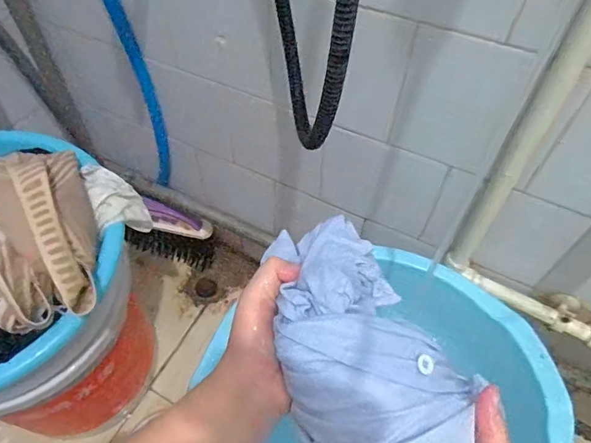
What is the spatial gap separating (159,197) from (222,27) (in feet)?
1.29

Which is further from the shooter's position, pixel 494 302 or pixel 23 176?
pixel 494 302

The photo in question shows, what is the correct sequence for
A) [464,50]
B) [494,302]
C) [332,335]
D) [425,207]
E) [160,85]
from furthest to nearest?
[160,85], [425,207], [494,302], [464,50], [332,335]

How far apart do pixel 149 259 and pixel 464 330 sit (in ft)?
2.03

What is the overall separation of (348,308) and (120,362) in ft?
2.08

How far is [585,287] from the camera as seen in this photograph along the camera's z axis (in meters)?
0.56

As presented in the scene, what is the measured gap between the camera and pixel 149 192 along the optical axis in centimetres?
83.3

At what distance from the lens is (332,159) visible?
0.61 meters

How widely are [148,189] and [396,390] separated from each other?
660mm

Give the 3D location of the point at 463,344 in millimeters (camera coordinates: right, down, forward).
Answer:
(184, 135, 517)

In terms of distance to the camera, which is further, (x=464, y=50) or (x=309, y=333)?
(x=464, y=50)

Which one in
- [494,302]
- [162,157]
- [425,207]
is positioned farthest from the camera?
[162,157]

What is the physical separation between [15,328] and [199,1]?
401mm

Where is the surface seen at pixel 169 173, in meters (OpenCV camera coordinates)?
(-0.225, -0.085, 0.804)

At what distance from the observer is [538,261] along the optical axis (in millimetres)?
568

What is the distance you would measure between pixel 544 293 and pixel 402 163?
0.835 ft

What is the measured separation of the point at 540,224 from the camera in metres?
0.52

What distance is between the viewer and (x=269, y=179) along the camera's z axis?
696 millimetres

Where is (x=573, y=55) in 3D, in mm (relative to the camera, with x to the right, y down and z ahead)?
(208, -125, 357)

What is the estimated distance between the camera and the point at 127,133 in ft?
2.63

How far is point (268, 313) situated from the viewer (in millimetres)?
320

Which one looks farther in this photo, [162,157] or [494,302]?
[162,157]

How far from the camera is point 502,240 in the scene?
0.56m
